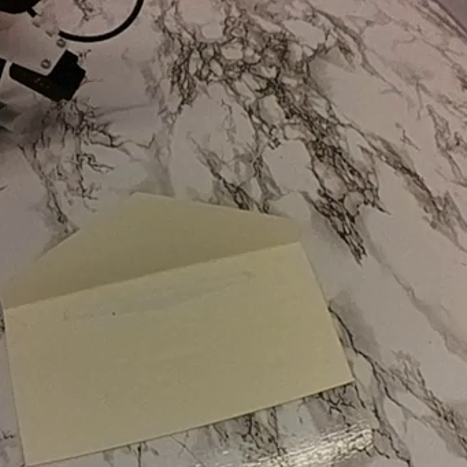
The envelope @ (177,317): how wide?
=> 21.9 centimeters
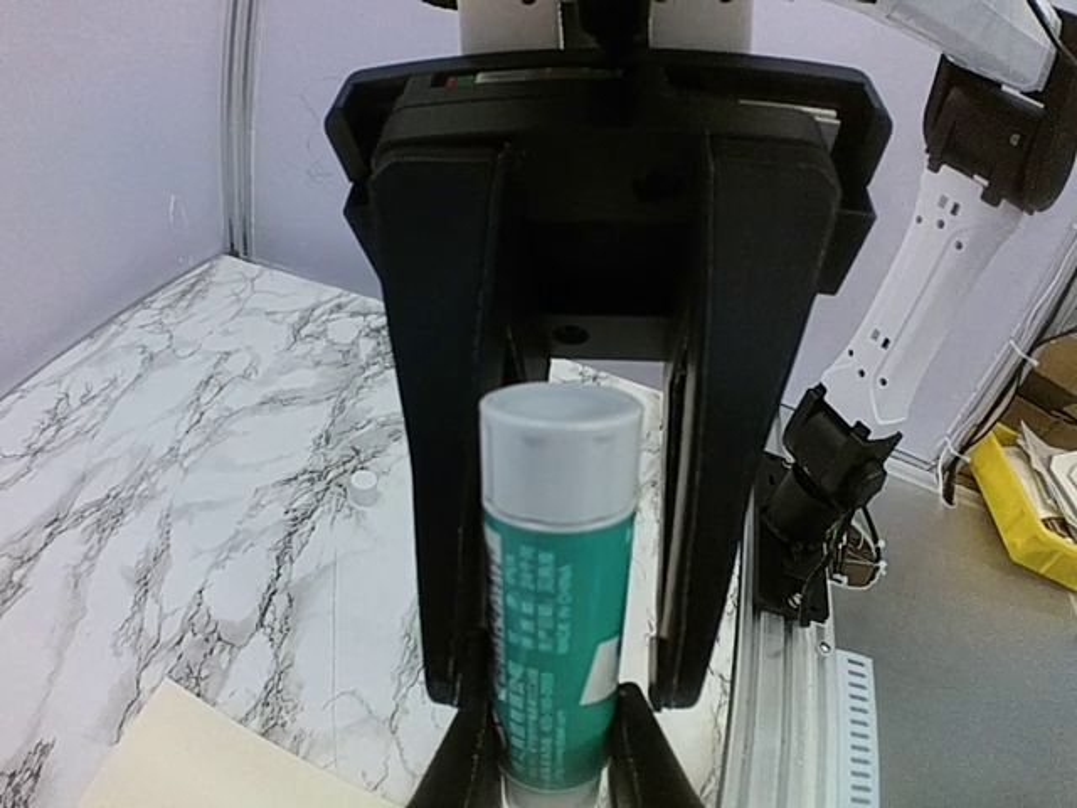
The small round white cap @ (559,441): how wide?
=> 1.8 centimeters
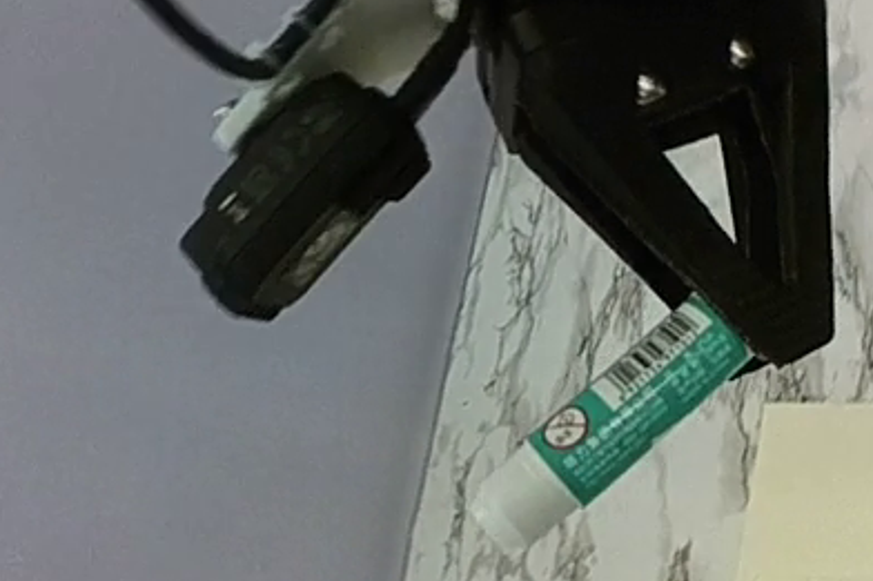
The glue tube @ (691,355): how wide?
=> 1.7 centimeters
